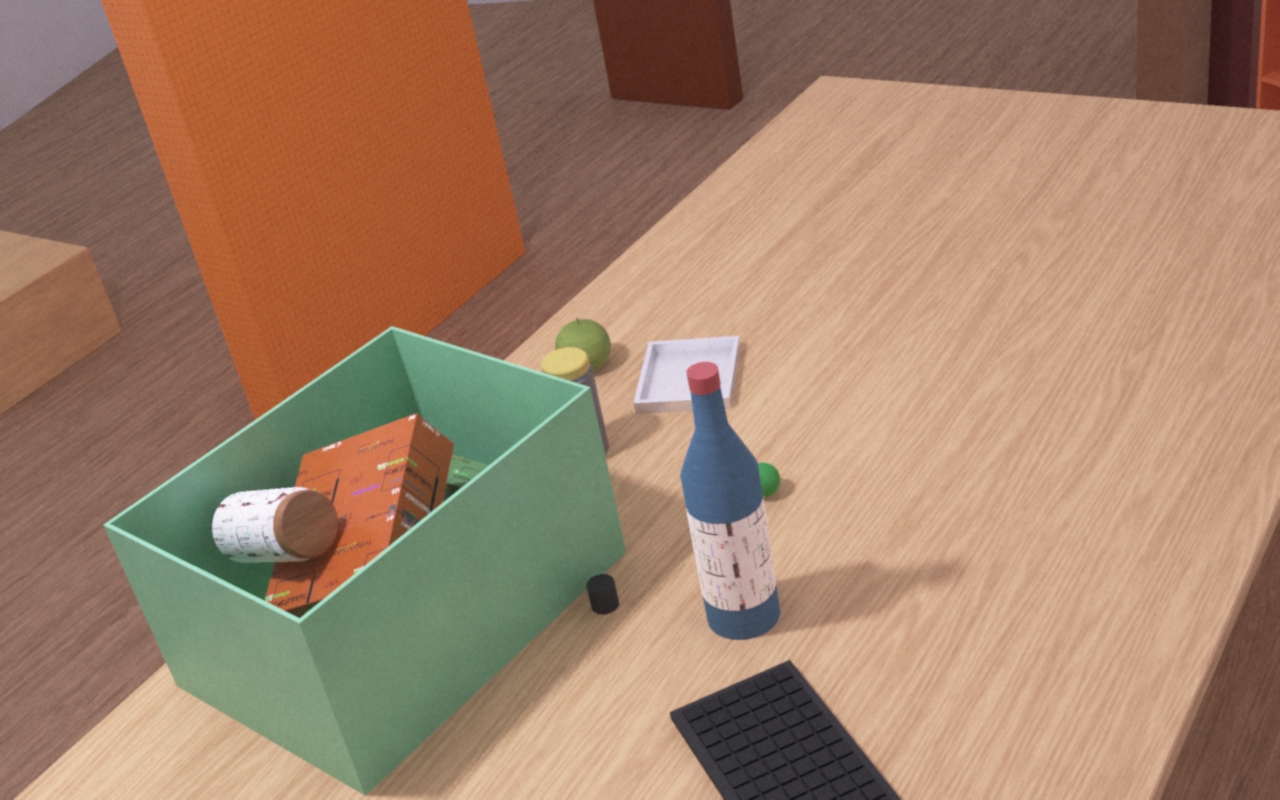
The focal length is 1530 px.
The cap located at <602, 594> is how far from the camera?
1.59 m

Which has the larger depth value, the jar located at <275, 525> or the tray located at <671, 367>?
The tray

For this image, determine the depth of the bottle located at <727, 517>.
1.46 m

camera to pixel <336, 291> longer than camera to pixel <518, 615>?
Yes

Which object, pixel <930, 165> or pixel <496, 603>, has more distance to the camera?
Pixel <930, 165>

Does the gap between the lens and pixel <835, 235> exceed 4 m?
No

If I'm looking through this camera, how far away is pixel <430, 508>?
1.55 m

Can you tell how far pixel <437, 665> is from the camera?
1.49 m

